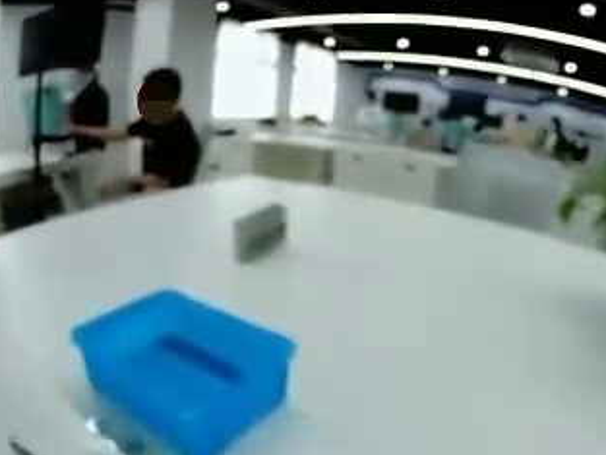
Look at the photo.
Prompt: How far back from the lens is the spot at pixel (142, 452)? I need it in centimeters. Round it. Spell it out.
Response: Twenty-five centimetres

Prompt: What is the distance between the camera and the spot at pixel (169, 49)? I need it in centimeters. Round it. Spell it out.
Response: Three hundred fifty-three centimetres

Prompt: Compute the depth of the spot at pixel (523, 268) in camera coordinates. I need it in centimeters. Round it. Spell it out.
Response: Sixty-nine centimetres

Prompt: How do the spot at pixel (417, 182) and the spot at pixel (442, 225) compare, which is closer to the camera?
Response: The spot at pixel (442, 225)

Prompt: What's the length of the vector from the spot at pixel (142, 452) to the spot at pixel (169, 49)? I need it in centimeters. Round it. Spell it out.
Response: Three hundred ninety-five centimetres

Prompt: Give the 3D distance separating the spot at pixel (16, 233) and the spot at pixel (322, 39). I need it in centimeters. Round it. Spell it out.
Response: Five hundred sixty-six centimetres

